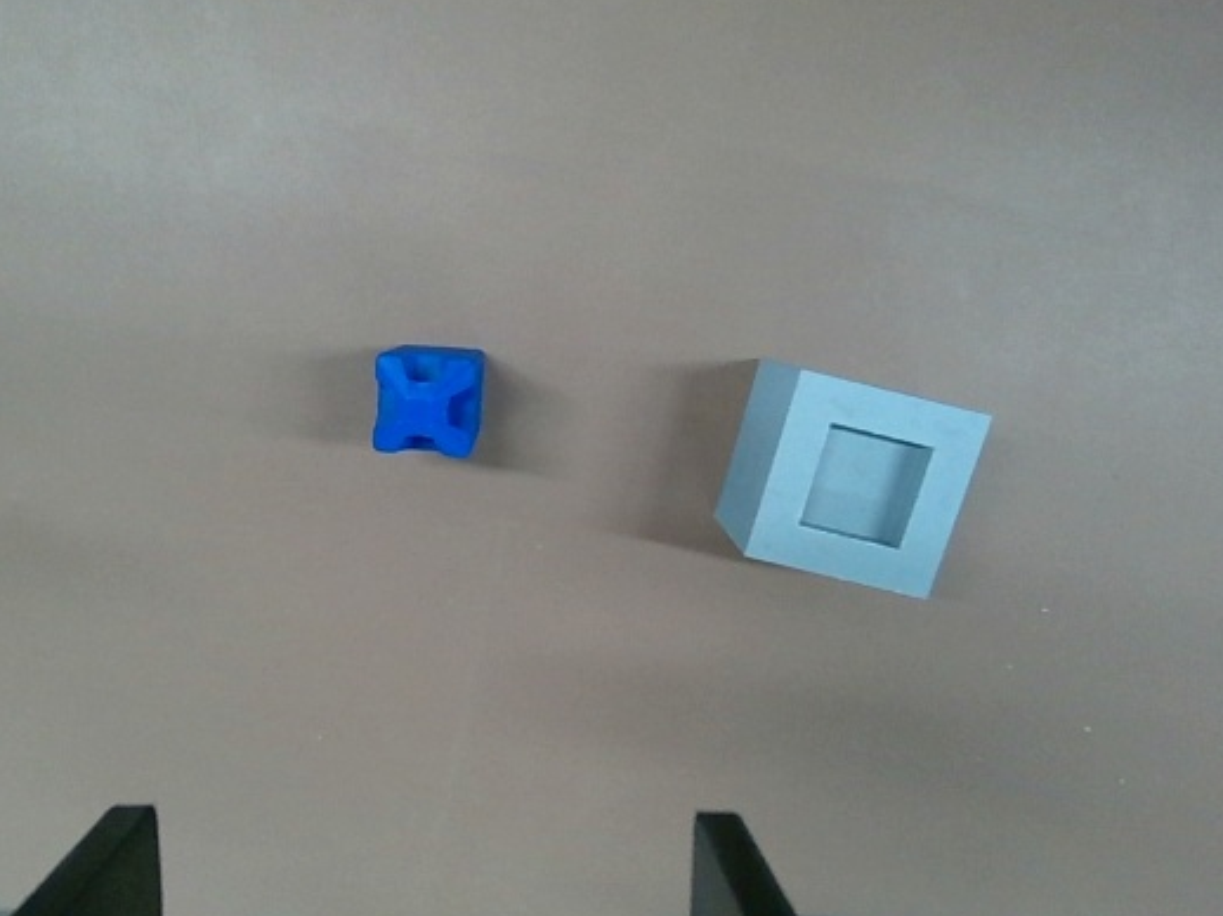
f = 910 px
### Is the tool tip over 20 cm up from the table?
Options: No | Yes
Yes

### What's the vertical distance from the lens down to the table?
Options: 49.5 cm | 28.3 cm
49.5 cm

